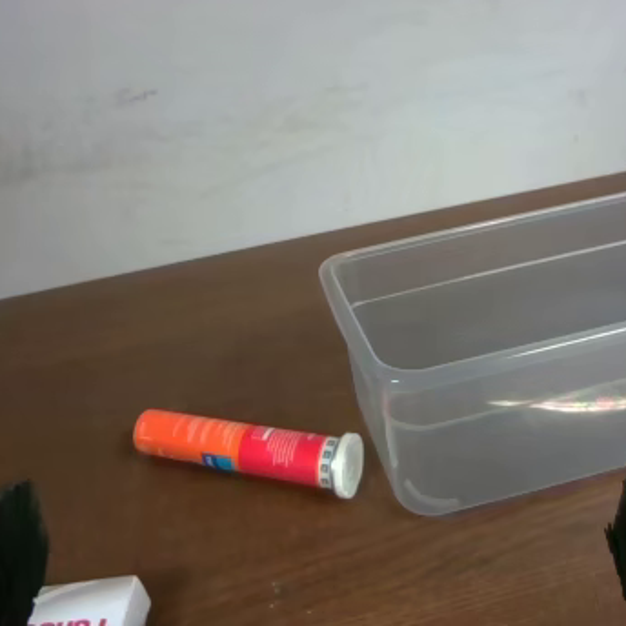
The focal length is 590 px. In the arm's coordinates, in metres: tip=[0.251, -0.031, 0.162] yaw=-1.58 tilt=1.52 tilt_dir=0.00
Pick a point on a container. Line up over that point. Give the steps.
Container: pixel (585, 335)
Where the gripper would land: below the picture
Gap right in the picture ~ 0.105 m
Gap up in the picture ~ 0.158 m
Picture right, in the arm's axes = (cos(yaw), sin(yaw)) = (cos(-1.58), sin(-1.58)) = (-0.009, -1.000)
Picture up, in the arm's axes = (-sin(yaw), cos(yaw)) = (1.000, -0.009)
Move = gap right * picture right + gap up * picture up = 0.105 * (-0.009, -1.000) + 0.158 * (1.000, -0.009) = (0.157, -0.106) m
Goal = tip + move = (0.251, -0.031) + (0.157, -0.106) = (0.408, -0.137) m
Length of the move = sqrt(0.157**2 + (-0.106)**2) = 0.189 m
Lined up before moving (within 0.02 m)? 0.189 >= 0.02, so no
